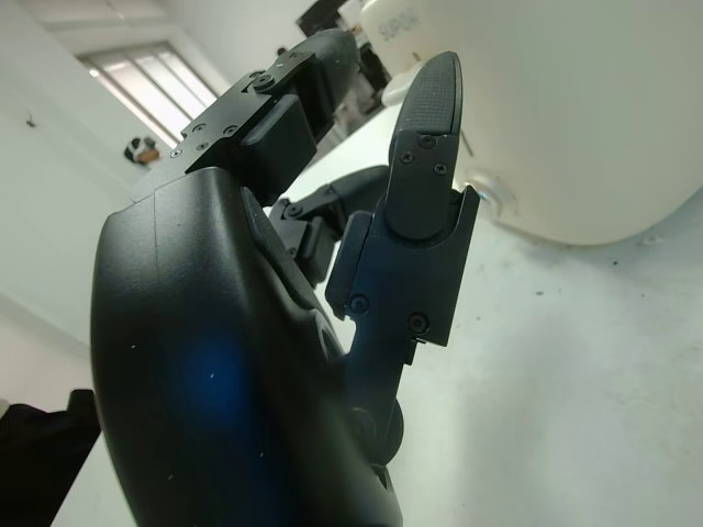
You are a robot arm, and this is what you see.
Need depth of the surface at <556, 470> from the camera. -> 102 millimeters.
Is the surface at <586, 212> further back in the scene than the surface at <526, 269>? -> No.
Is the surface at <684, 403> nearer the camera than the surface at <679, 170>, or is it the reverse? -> The surface at <684, 403>.
